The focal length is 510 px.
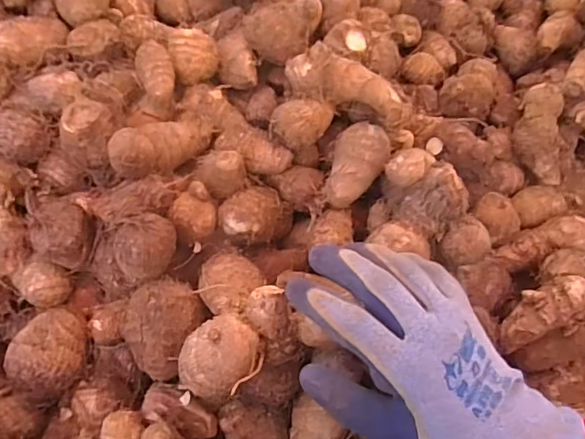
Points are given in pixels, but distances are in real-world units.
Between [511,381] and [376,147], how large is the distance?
0.667 ft

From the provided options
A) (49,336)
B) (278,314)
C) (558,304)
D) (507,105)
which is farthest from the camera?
(507,105)

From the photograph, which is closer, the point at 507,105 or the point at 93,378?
the point at 93,378

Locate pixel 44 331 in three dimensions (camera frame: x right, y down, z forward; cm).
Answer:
(-17.8, 8.0, 37.2)

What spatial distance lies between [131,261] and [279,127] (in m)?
0.154

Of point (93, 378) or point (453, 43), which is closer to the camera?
point (93, 378)

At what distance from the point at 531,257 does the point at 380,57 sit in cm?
23.8

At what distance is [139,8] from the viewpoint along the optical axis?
503 millimetres

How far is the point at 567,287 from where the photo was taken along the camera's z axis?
413 mm

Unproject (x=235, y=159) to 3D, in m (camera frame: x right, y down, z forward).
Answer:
(-0.045, -0.048, 0.404)

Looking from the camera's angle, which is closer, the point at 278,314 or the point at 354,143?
the point at 278,314

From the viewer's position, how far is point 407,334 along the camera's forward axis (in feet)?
0.890

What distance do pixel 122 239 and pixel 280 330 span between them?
12.7 centimetres

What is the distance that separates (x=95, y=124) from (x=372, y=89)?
8.43 inches

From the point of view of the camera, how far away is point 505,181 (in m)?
0.527

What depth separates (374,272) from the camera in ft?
0.953

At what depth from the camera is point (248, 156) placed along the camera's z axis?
42.3 cm

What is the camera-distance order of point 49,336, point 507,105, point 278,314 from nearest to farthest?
point 278,314 → point 49,336 → point 507,105

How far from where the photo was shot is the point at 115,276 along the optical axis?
1.283ft

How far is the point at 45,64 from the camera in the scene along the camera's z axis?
437mm

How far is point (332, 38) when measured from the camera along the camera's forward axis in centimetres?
46.9

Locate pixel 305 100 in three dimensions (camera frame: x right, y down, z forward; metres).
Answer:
(0.011, -0.096, 0.411)

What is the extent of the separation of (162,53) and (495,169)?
1.130 feet
